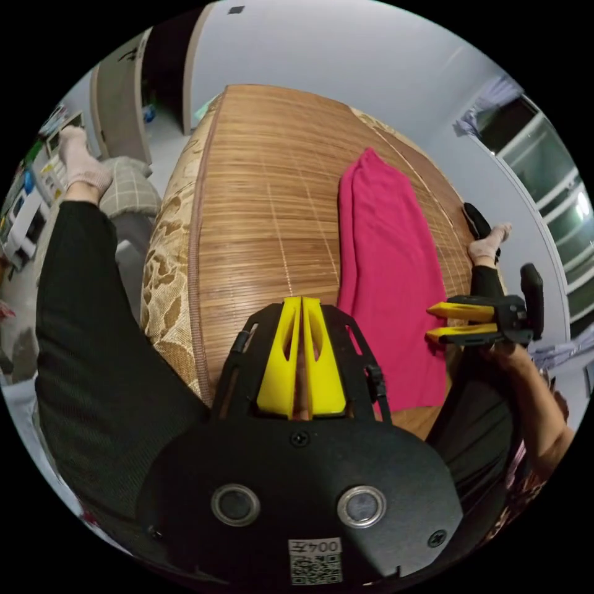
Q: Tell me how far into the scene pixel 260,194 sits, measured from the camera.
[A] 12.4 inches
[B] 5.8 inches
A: [A]
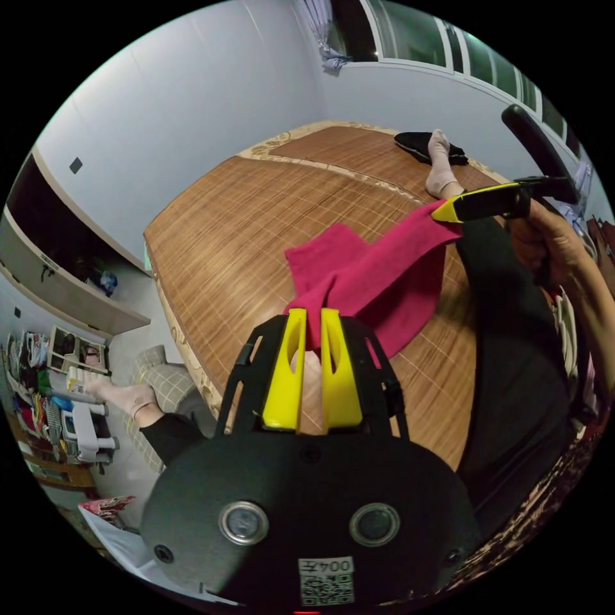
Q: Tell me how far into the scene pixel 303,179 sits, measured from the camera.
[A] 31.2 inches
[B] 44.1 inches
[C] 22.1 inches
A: [A]
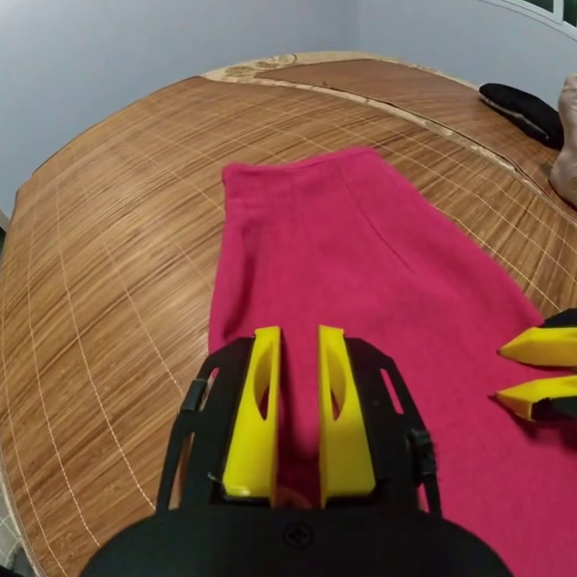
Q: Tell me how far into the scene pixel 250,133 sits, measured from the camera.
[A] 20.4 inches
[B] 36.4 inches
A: [A]
